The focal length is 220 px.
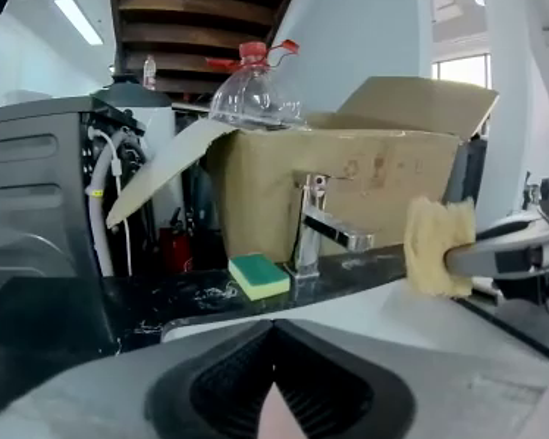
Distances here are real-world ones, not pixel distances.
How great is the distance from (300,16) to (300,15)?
16mm

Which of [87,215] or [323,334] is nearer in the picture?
[323,334]

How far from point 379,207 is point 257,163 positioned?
0.271 m

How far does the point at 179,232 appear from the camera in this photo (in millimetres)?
847

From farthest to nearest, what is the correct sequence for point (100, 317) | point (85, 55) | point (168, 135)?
point (85, 55) > point (168, 135) > point (100, 317)

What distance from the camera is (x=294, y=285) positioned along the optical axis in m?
0.334

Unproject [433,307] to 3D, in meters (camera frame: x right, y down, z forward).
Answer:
(0.260, 0.147, 0.310)

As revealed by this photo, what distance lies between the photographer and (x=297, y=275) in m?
0.351

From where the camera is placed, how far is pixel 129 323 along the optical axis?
0.219 meters

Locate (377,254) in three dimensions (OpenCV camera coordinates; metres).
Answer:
(0.224, 0.078, 0.457)

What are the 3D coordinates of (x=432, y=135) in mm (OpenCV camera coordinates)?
(332, -171, 392)

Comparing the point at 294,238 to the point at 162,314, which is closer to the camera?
the point at 162,314

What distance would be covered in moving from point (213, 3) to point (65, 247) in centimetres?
181.6

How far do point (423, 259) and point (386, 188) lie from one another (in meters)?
0.263

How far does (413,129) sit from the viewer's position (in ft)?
1.865

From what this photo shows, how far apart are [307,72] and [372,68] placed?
603 mm

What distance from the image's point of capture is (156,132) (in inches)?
39.84

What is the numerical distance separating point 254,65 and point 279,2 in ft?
4.865

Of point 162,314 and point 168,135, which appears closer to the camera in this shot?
point 162,314

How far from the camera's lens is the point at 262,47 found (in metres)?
0.417

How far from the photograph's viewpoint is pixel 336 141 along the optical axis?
1.104 ft

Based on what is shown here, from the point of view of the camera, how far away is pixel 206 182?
1.326 meters

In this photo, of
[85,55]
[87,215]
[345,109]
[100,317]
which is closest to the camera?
[100,317]
